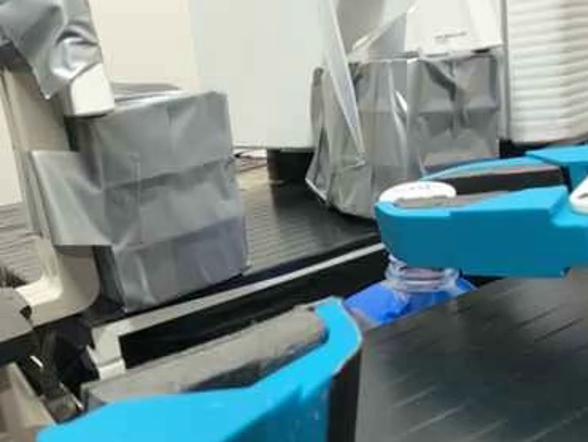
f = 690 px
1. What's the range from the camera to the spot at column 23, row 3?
About 0.328 m
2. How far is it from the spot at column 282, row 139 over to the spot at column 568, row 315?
About 0.410 m
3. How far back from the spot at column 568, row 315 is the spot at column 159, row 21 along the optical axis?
About 0.813 m
